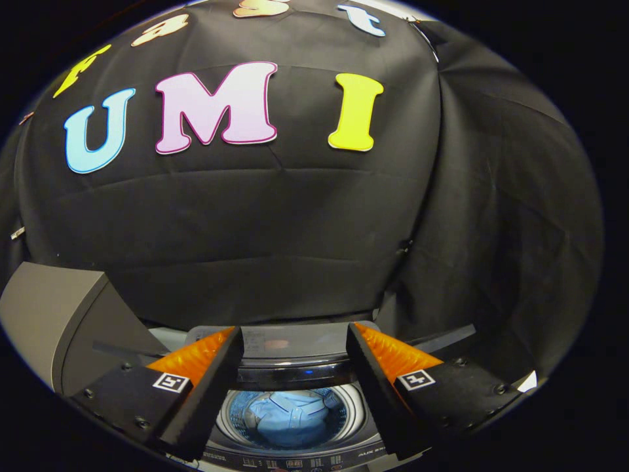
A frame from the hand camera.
Between pixel <414, 106> and pixel <139, 297>, how far is it in millimeters?
1386
camera to pixel <433, 164> distance pls
Use millimeters.
682
In terms of distance to the camera, which is greater: pixel <439, 248> or pixel <414, 106>?
pixel <439, 248>
Where along the depth axis is pixel <449, 179>, counting from the camera in millimeters?
630
What depth would a depth sensor at the camera report for pixel <150, 256> in millimeters?
601
